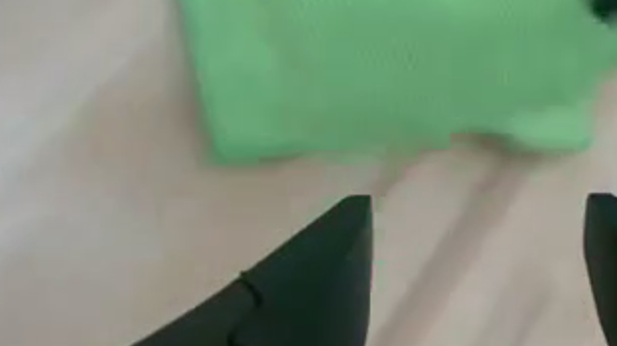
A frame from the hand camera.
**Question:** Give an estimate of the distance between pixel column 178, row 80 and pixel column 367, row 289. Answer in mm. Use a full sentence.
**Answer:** The 3D distance between pixel column 178, row 80 and pixel column 367, row 289 comes to 207 mm.

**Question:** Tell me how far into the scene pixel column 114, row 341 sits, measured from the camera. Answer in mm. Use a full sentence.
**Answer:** Pixel column 114, row 341 sits 265 mm from the camera.

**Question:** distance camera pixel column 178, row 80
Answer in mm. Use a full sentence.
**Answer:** In this image, the depth of pixel column 178, row 80 is roughly 288 mm.

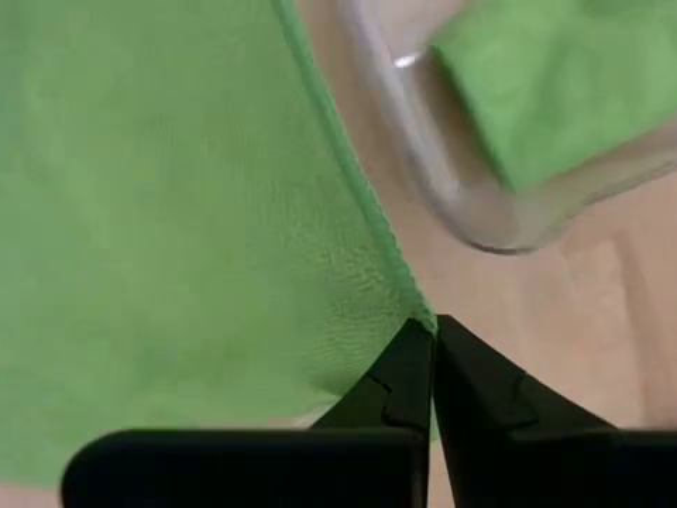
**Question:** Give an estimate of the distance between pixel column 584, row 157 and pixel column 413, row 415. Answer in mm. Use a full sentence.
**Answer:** The 3D distance between pixel column 584, row 157 and pixel column 413, row 415 comes to 215 mm.

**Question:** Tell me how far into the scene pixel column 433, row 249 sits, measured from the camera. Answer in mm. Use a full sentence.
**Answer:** Pixel column 433, row 249 sits 269 mm from the camera.

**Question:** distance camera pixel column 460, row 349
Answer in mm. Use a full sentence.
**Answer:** In this image, the depth of pixel column 460, row 349 is roughly 83 mm.

